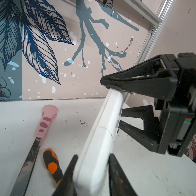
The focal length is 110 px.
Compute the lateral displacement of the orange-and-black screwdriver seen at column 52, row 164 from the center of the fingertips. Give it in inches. 3 inches to the left.
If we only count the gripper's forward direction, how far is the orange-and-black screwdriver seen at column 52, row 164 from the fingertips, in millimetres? 79 millimetres.
